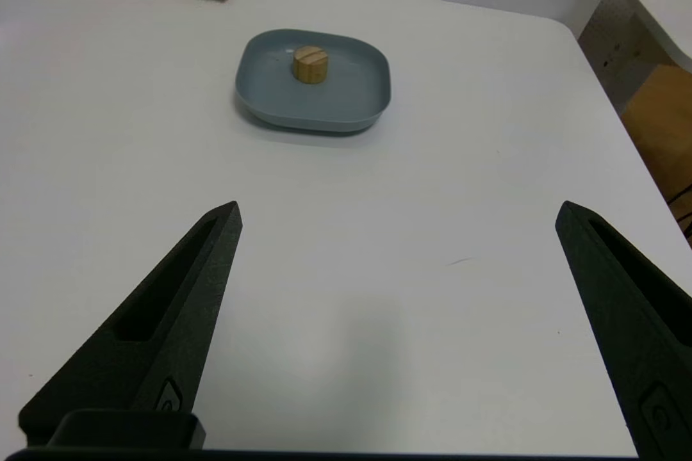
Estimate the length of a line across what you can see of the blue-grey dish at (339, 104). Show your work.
Physical size ≈ 13.8 cm
Opposite edges: (237, 71), (390, 91)
Size in pixels = sqrt((390 - 237)^2 + (91 - 71)^2) = 154 px
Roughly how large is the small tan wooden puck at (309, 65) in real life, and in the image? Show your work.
Physical size ≈ 3.5 cm
Opposite edges: (308, 83), (311, 46)
Size in pixels = sqrt((311 - 308)^2 + (83 - 46)^2) = 37 px
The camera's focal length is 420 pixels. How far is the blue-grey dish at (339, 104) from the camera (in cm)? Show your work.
Depth = focal length * physical size / size in pixels = 420 * 13.8 / 154 = 37.6 cm
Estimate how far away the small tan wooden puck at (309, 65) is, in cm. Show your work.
Depth = focal length * physical size / size in pixels = 420 * 3.5 / 37 = 39.7 cm
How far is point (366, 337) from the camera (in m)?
0.253
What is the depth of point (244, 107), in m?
0.362
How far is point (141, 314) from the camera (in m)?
0.081
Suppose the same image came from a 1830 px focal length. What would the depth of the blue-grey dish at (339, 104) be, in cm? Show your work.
Depth = focal length * physical size / size in pixels = 1830 * 13.8 / 154 = 164.0 cm
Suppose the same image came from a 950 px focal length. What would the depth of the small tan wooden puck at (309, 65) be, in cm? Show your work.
Depth = focal length * physical size / size in pixels = 950 * 3.5 / 37 = 89.9 cm
